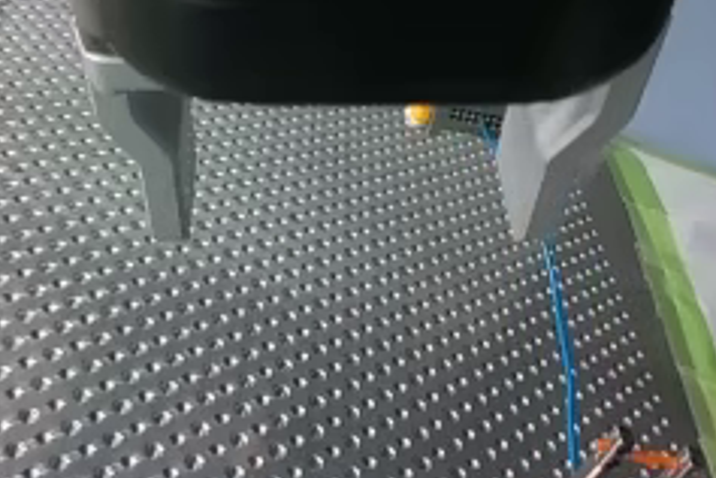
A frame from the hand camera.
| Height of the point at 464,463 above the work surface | 0 millimeters |
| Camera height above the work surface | 353 millimeters |
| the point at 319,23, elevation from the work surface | 319 millimeters |
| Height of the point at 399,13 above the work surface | 322 millimeters |
